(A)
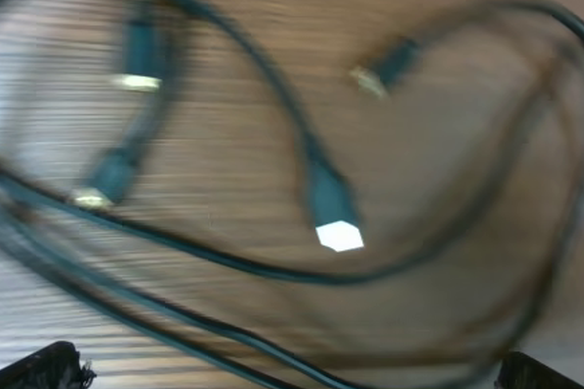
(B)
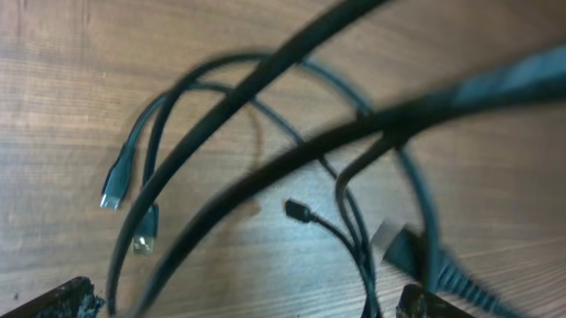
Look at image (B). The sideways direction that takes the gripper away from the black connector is right.
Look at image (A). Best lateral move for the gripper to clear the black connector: right.
